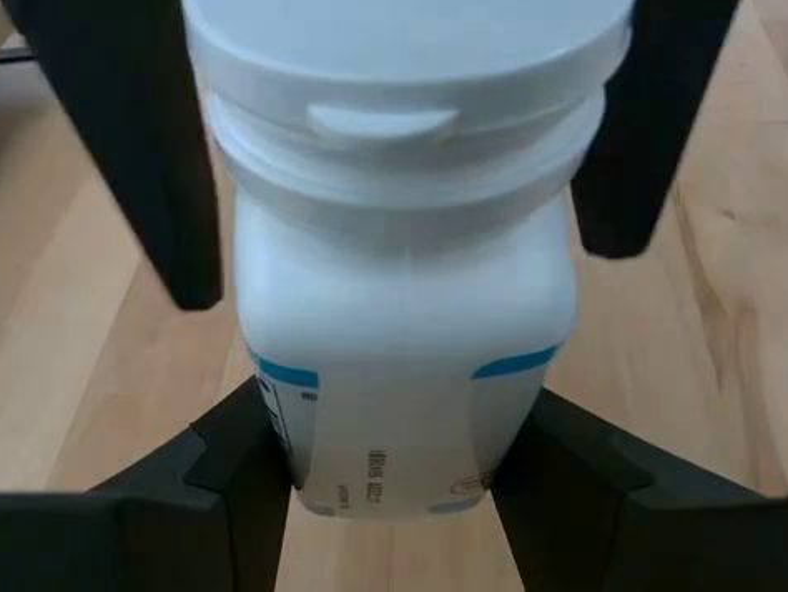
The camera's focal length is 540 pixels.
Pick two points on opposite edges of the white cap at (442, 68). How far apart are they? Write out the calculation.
True size: about 3.5 cm
Opposite edges: (198, 68), (615, 68)
Size in the image = 615 - 198 = 417 px
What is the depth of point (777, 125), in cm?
18.1
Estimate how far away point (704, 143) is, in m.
0.183
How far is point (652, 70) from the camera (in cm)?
5.4
